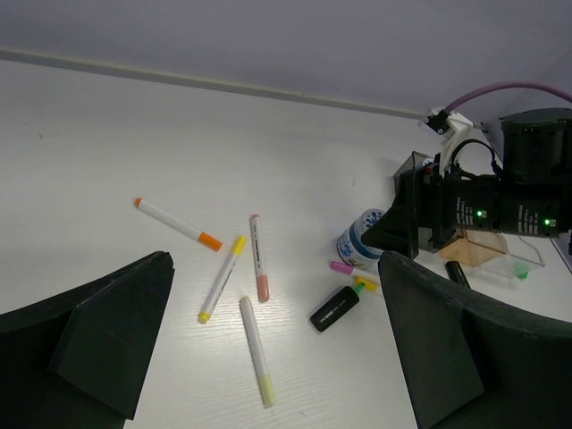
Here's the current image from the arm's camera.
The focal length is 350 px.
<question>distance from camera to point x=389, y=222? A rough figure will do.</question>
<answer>41 centimeters</answer>
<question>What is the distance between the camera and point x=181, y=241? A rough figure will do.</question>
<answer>44 centimeters</answer>
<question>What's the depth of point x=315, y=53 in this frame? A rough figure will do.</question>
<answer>65 centimeters</answer>
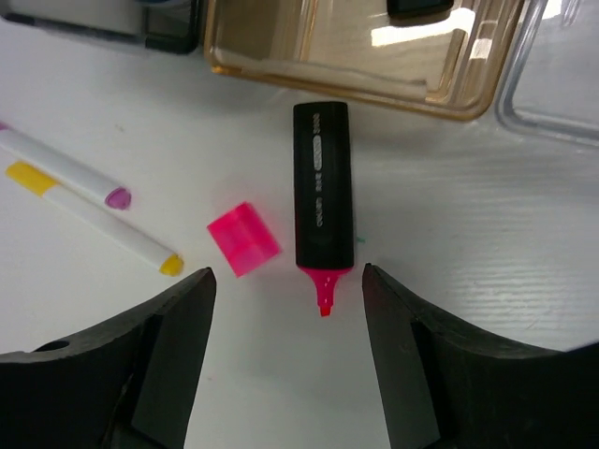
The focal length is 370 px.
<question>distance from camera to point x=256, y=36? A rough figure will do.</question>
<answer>14 centimeters</answer>
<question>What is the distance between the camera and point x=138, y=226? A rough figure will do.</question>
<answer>21 centimeters</answer>
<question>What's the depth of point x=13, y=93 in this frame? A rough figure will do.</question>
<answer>21 centimeters</answer>
